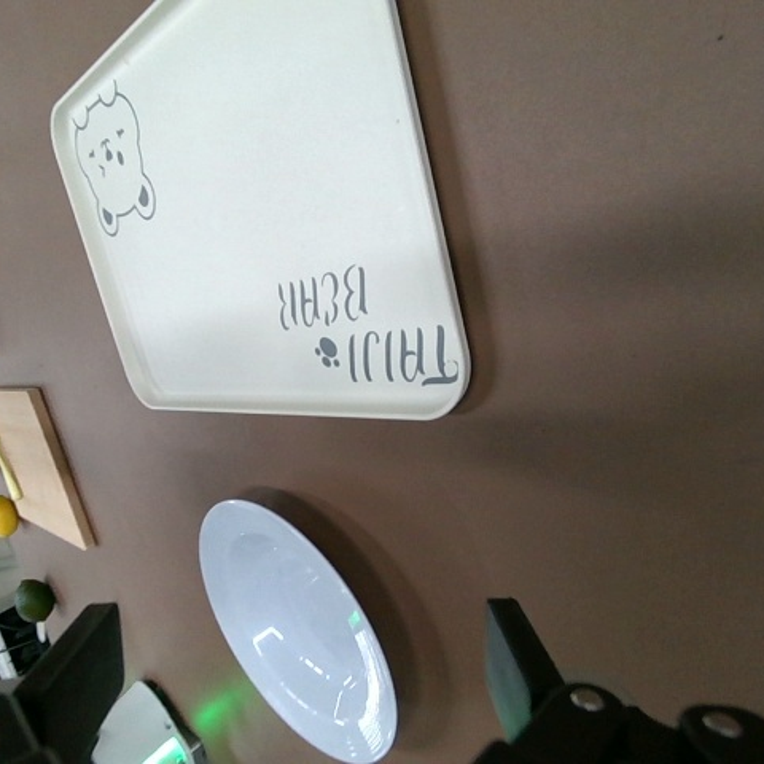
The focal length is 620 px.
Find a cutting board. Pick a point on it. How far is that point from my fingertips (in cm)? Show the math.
Where the fingertips would meet: at (305, 608), depth ≈ 16.4 cm
Cutting board: at (50, 505), depth ≈ 93.3 cm
Ahead = object depth − fingertip depth = 93.3 − 16.4 = 76.9 cm
Right of the fingertips ≈ -44.0 cm
Down from the fingertips ≈ 12.4 cm
Total distance = √(ahead² + right² + down²) = √(76.9² + (-44.0)² + 12.4²) = 89.5 cm
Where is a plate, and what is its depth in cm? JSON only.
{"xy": [295, 624], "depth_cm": 50.7}
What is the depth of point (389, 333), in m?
0.34
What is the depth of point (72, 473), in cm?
84.4
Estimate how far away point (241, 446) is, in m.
0.49
